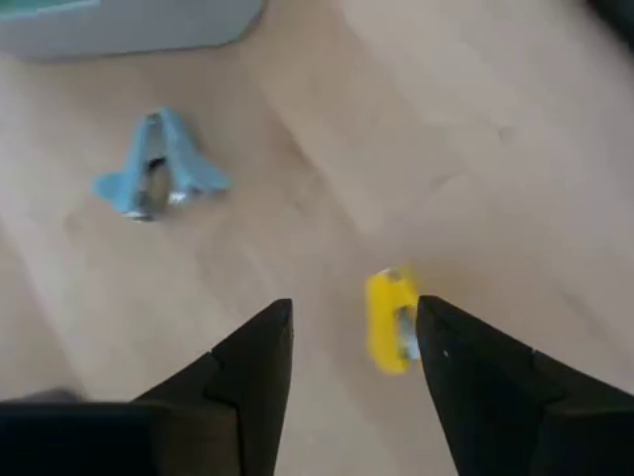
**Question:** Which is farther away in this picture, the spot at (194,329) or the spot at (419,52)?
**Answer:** the spot at (194,329)

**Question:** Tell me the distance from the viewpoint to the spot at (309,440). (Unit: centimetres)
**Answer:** 19.2 centimeters

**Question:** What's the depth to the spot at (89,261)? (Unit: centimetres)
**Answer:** 23.7 centimeters

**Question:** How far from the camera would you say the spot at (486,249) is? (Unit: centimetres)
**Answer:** 16.0 centimeters

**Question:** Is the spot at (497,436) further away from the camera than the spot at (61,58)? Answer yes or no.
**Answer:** no

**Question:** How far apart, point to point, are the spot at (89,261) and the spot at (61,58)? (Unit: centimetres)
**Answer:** 11.4 centimeters

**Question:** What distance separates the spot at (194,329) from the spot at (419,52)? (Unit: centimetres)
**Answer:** 16.2 centimeters

